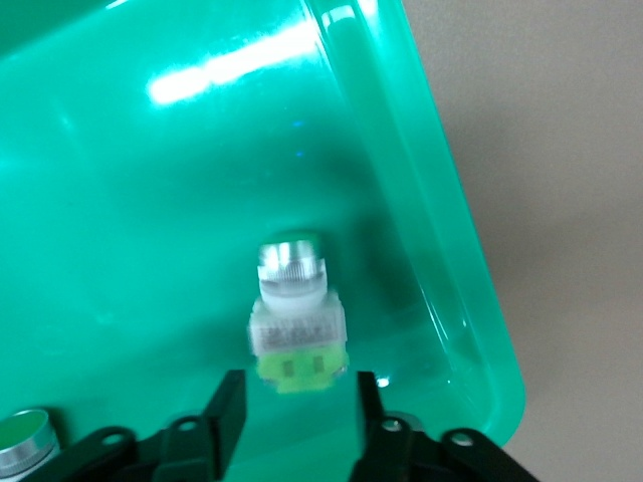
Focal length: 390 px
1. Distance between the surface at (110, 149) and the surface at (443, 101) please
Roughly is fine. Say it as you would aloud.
five inches
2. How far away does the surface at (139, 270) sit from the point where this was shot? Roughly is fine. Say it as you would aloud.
seven inches
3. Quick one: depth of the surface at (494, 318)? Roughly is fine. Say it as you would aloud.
six inches
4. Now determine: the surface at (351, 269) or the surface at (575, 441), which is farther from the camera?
the surface at (575, 441)
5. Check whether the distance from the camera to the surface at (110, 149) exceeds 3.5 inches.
yes
